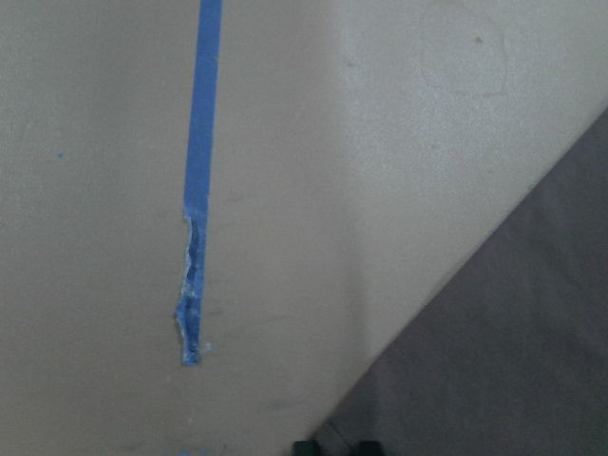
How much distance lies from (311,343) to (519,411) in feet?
0.265

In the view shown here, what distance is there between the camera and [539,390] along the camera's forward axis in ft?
0.542

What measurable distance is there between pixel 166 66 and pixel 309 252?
0.103 meters

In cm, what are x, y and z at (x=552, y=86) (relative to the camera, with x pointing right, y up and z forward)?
(11.1, 6.4, 19.7)

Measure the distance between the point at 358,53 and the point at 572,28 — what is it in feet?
0.336

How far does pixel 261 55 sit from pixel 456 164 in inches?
3.82

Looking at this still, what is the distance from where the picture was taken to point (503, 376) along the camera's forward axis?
16.6cm

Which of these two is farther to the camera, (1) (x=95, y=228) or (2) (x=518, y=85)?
(2) (x=518, y=85)

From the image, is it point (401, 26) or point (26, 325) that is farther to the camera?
point (401, 26)

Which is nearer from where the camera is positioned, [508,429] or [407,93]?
[508,429]

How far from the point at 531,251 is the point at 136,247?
157 millimetres

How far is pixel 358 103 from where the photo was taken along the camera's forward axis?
0.628 ft

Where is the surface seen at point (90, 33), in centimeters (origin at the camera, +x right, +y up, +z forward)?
(-9.4, 8.7, 19.5)

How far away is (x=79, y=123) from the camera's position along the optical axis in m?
0.184

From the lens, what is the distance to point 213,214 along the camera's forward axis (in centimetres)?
17.7

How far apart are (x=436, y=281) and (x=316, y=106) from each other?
0.088 metres

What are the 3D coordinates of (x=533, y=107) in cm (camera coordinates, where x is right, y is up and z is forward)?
(10.1, 5.4, 19.4)

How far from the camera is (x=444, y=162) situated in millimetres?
186

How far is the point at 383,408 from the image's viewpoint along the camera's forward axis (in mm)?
162

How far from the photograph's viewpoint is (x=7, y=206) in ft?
0.573

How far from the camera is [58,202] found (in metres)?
0.176
